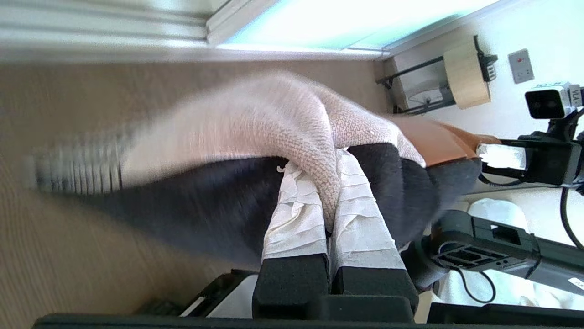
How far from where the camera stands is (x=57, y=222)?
0.577 meters

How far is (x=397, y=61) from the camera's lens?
220.4 centimetres

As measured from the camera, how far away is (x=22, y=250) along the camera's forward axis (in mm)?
528

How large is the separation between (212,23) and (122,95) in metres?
0.319

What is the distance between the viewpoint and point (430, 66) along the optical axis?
208.8 centimetres

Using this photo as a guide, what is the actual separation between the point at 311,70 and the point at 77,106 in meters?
1.017

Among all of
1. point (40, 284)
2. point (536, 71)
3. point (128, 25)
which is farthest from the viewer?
point (536, 71)

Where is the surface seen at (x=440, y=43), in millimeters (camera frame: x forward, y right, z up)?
(2009, 1006, 855)

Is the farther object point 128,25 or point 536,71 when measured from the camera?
point 536,71

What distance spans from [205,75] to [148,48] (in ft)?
0.635

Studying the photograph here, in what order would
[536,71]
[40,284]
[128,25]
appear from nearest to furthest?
[40,284] < [128,25] < [536,71]

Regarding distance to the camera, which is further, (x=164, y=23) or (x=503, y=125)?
(x=503, y=125)

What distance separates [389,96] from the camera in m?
2.307

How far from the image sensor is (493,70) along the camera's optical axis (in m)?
1.881

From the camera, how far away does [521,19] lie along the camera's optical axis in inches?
69.26

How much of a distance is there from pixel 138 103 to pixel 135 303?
481mm

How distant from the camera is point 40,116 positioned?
60.0cm

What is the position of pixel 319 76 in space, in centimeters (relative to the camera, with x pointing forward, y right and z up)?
(147.9, 13.5, 45.9)

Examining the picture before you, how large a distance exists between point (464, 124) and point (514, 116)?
29.6 cm

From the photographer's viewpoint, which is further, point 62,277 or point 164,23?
point 164,23

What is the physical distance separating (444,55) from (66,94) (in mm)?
1891

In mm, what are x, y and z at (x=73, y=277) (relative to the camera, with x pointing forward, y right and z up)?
(573, -422, -207)

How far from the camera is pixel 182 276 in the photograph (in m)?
0.736
